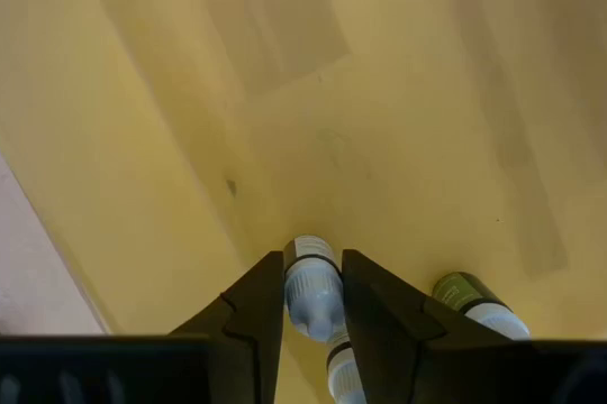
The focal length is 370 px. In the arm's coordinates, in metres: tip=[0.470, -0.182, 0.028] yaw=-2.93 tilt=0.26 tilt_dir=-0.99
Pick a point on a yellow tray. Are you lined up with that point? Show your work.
Yellow tray: at (179, 124)
Going straight down, the gripper lands at: (316, 269)
Gap right in the picture ≈ -0.050 m
Gap up in the picture ≈ 0.045 m
Picture right, in the arm's axes = (cos(yaw), sin(yaw)) = (cos(-2.93), sin(-2.93)) = (-0.978, -0.210)
Picture up, in the arm's axes = (-sin(yaw), cos(yaw)) = (0.210, -0.978)
Move = gap right × picture right + gap up × picture up = -0.050 × (-0.978, -0.210) + 0.045 × (0.210, -0.978) = (0.058, -0.034) m
Target = tip + move = (0.470, -0.182) + (0.058, -0.034) = (0.528, -0.216) m
Length of the move = √(0.058² + (-0.034)²) = 0.067 m
Lined up (within 0.02 m)? 0.067 ≥ 0.02, so no
